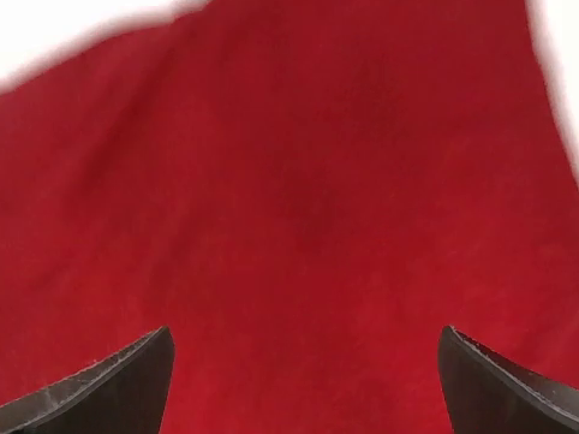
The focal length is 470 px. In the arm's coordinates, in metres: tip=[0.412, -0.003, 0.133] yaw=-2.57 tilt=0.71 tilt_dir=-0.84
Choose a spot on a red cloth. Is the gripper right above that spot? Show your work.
Red cloth: pixel (305, 178)
Spot straight below the gripper: (333, 279)
Offset right in the image ≈ -0.015 m
Offset up in the image ≈ 0.055 m
Image right, in the arm's axes = (cos(yaw), sin(yaw)) = (cos(-2.57), sin(-2.57)) = (-0.841, -0.541)
Image up, in the arm's axes = (-sin(yaw), cos(yaw)) = (0.541, -0.841)
Move = offset right × image right + offset up × image up = -0.015 × (-0.841, -0.541) + 0.055 × (0.541, -0.841) = (0.042, -0.038) m
Goal = tip + move = (0.412, -0.003) + (0.042, -0.038) = (0.454, -0.041) m
Length of the move = √(0.042² + (-0.038)²) = 0.057 m
Lined up (within 0.02 m)? 0.057 ≥ 0.02, so no
